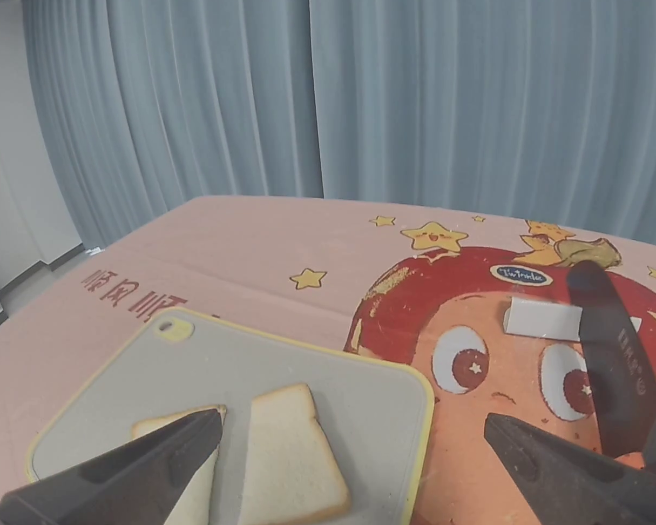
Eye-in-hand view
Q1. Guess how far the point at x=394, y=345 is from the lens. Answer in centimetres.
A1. 19.7

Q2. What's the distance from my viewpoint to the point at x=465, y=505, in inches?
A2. 3.9

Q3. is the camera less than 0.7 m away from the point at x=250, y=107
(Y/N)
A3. N

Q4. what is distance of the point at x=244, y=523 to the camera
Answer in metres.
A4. 0.102

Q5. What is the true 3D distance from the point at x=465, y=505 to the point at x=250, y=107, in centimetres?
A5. 118.0

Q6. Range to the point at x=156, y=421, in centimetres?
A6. 14.8

